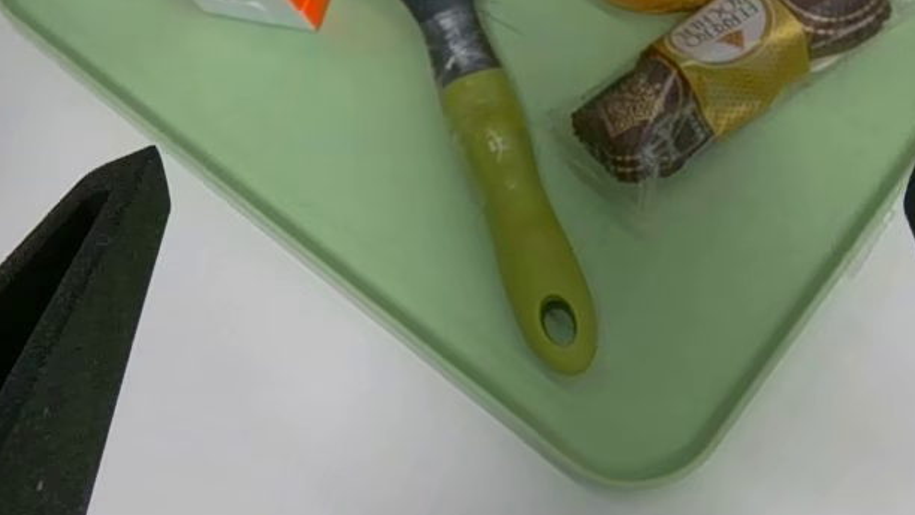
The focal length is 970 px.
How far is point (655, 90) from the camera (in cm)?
33.3
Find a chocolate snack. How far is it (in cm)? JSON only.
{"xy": [805, 9], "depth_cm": 33.1}
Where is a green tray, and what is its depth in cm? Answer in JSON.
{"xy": [293, 111], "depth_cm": 39.9}
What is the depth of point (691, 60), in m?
0.33
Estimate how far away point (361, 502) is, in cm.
35.0
